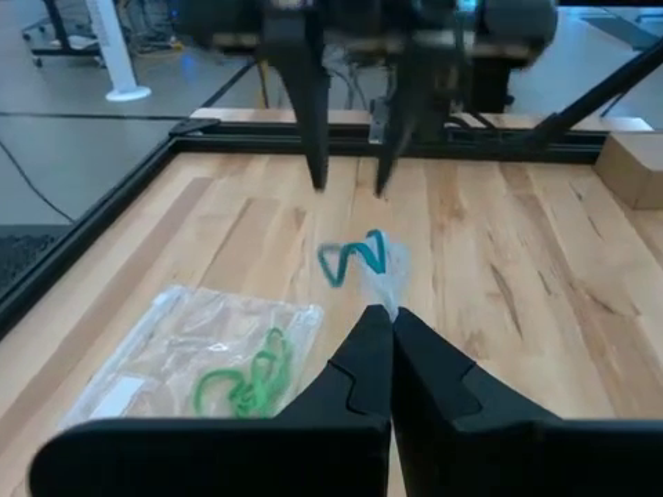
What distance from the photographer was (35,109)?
3164 millimetres

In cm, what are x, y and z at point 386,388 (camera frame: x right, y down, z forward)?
(0.8, 2.1, 6.6)

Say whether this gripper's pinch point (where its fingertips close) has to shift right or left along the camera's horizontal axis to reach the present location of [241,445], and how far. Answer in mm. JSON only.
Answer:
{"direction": "left", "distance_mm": 22}

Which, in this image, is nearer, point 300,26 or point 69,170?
point 300,26

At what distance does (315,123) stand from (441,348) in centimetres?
18.1

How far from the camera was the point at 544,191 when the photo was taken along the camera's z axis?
54.4 centimetres

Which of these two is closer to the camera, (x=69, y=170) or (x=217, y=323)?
(x=217, y=323)

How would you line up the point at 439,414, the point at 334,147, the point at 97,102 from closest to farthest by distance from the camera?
the point at 439,414 → the point at 334,147 → the point at 97,102

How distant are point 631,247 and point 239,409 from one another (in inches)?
16.26

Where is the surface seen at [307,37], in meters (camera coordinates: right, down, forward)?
(-0.012, -0.106, 0.226)

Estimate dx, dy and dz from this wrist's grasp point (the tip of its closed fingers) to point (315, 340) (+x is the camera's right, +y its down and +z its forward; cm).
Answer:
(-2.7, 5.5, 25.7)

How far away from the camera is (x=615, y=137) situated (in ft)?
1.784

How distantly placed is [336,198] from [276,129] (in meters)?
0.208

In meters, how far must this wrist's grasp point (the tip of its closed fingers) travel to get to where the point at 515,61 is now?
0.185

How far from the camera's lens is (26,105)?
3.226 meters

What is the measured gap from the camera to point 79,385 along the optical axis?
341 millimetres

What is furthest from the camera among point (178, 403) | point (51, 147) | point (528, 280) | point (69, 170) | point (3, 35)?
point (3, 35)

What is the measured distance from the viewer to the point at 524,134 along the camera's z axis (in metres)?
0.614

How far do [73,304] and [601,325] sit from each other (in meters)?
0.465

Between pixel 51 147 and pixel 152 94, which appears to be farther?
pixel 152 94

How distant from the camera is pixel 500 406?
0.195 feet

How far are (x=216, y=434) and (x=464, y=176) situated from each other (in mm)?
587

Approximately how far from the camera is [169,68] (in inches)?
152.17

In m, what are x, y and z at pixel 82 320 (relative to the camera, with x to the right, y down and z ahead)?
(-0.218, 0.064, 0.398)

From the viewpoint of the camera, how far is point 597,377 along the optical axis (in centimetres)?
32.3

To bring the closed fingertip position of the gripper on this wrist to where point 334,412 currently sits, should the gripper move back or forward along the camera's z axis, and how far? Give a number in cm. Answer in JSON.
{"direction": "back", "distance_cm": 5.1}

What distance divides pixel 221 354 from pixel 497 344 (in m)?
0.221
